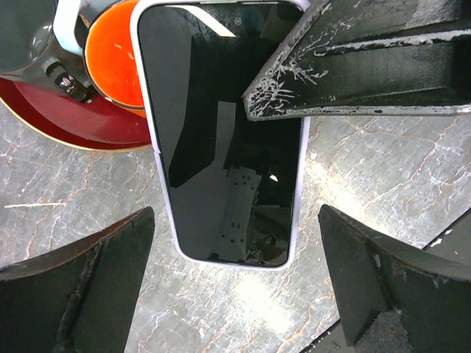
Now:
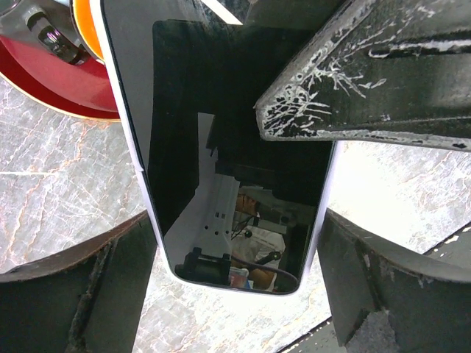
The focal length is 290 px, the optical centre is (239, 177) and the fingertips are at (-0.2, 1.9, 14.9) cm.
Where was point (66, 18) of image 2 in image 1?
[77, 66]
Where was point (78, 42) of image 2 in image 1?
[87, 83]
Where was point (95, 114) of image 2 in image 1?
[101, 146]
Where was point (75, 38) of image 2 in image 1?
[84, 81]
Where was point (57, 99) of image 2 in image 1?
[65, 135]
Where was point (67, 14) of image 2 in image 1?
[78, 62]
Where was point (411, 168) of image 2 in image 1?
[390, 178]
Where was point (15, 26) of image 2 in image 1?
[34, 74]
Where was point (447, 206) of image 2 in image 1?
[427, 211]
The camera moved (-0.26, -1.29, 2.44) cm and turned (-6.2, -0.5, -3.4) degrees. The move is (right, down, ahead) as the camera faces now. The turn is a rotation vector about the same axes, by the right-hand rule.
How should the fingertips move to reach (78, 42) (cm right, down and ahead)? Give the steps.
In image 1: (87, 83)
Lens distortion: small
Corrected for the turn = (87, 83) rotated by (6.2, 0.5, 3.4) degrees = (91, 38)
Disparity in x = 91 - 78 = 13 px
Pixels from centre = 91 - 239 = -148 px
Depth = (focal length * move right - pixels from centre * move ahead) / disparity = (290 * (-0.26) - (-148) * 2.44) / 13 = (-75.4 - (-361.12)) / 13 = 285.72 / 13 = 22.0 cm
Right of the camera ≈ -12.4 cm
Down from the camera ≈ -10.5 cm
From the fingertips = (right, down, depth) - fingertips = (-12.4, -10.5, 22.0) - (-0.2, 1.9, 14.9) = (-12.2, -12.4, 7.1) cm
Between the fingers? no
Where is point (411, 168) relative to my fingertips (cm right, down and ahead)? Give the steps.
In image 1: (390, 178)
Lens distortion: small
Corrected for the turn = (390, 178) rotated by (6.2, 0.5, 3.4) degrees = (394, 156)
Disparity in x = 394 - 411 = -17 px
Pixels from centre = 394 - 239 = 155 px
Depth = (focal length * move right - pixels from centre * move ahead) / disparity = (290 * (-0.26) - 155 * 2.44) / (-17) = (-75.4 - 378.2) / (-17) = -453.6 / (-17) = 26.7 cm
Right of the camera = (x - centre x) * depth / focal length = (411 - 239) * 26.7 / 290 = 15.8 cm
Down from the camera = (y - centre y) * depth / focal length = (168 - 177) * 26.7 / 290 = -0.8 cm
From the fingertips = (right, down, depth) - fingertips = (15.8, -0.8, 26.7) - (-0.2, 1.9, 14.9) = (16.0, -2.7, 11.8) cm
Between the fingers? no
